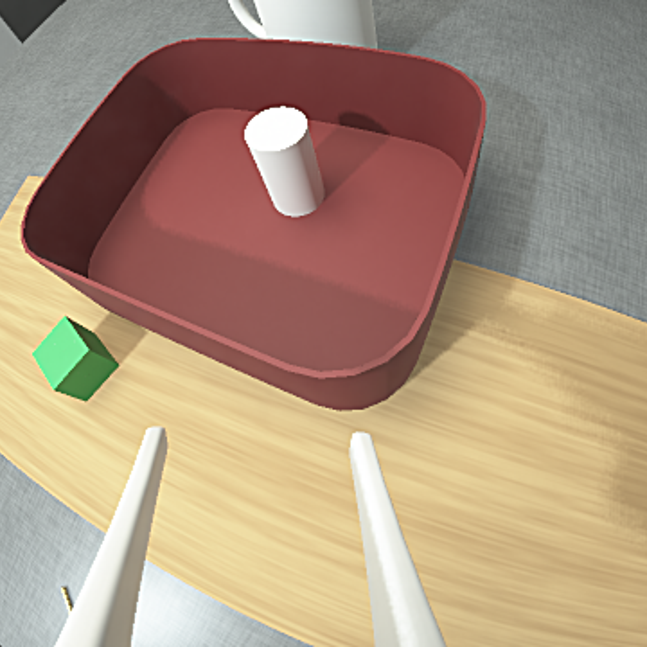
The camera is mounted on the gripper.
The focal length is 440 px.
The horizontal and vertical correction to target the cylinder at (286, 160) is 1 cm right and 4 cm up.
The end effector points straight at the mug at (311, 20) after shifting 3 cm right and 11 cm up.
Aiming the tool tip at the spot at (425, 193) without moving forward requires 9 cm right and 2 cm up.
